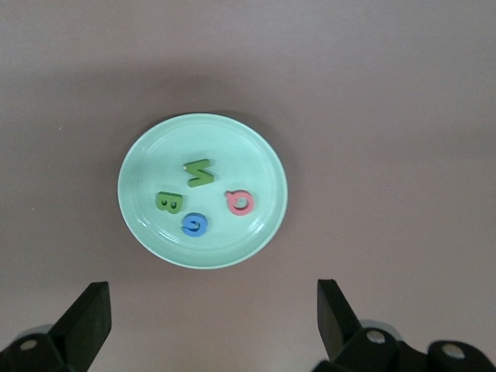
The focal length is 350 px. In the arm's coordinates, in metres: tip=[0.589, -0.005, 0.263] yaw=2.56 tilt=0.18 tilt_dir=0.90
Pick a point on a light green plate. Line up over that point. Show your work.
Light green plate: pixel (244, 163)
Spot straight below the gripper: (228, 143)
Error right in the image ≈ 0.018 m
Error up in the image ≈ -0.025 m
Image right, in the arm's axes = (cos(yaw), sin(yaw)) = (cos(2.56), sin(2.56)) = (-0.836, 0.549)
Image up, in the arm's axes = (-sin(yaw), cos(yaw)) = (-0.549, -0.836)
Move = error right * image right + error up * image up = 0.018 * (-0.836, 0.549) + (-0.025) * (-0.549, -0.836) = (-0.001, 0.031) m
New position = tip + move = (0.589, -0.005) + (-0.001, 0.031) = (0.588, 0.026) m
Length of the move = sqrt((-0.001)^2 + 0.031^2) = 0.031 m
Lined up before the move (within 0.02 m)? 0.031 >= 0.02, so no
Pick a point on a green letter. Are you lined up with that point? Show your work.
Green letter: pixel (195, 168)
Spot straight below the gripper: (228, 143)
Error right in the image ≈ -0.040 m
Error up in the image ≈ -0.029 m
Image right, in the arm's axes = (cos(yaw), sin(yaw)) = (cos(2.56), sin(2.56)) = (-0.836, 0.549)
Image up, in the arm's axes = (-sin(yaw), cos(yaw)) = (-0.549, -0.836)
Move = error right * image right + error up * image up = -0.040 * (-0.836, 0.549) + (-0.029) * (-0.549, -0.836) = (0.049, 0.002) m
New position = tip + move = (0.589, -0.005) + (0.049, 0.002) = (0.638, -0.003) m
Length of the move = sqrt(0.049^2 + 0.002^2) = 0.049 m
Lined up (within 0.02 m)? 0.049 >= 0.02, so no
